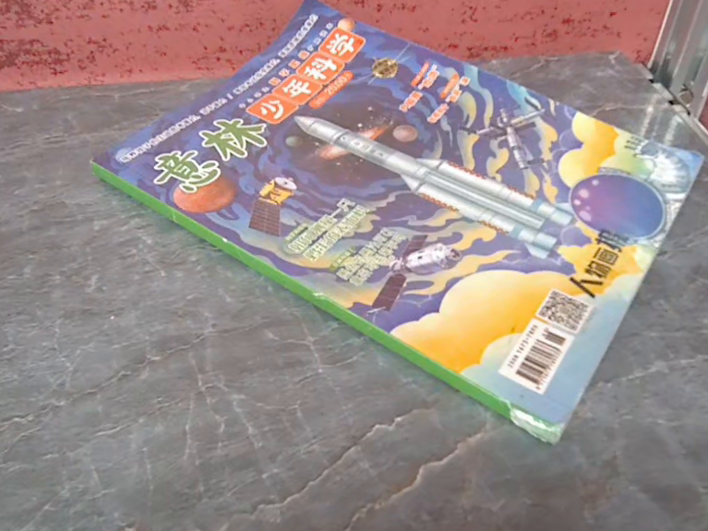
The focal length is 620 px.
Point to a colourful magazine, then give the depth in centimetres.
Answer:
(404, 214), 30 centimeters
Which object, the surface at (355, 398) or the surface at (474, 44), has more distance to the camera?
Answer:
The surface at (474, 44).
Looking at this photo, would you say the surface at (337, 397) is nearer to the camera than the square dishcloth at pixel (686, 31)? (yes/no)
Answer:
No square dishcloth in view.
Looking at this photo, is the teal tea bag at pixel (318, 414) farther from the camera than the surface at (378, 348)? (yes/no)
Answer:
Not visible.
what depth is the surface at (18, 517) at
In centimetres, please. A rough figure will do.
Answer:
Approx. 20 centimeters.
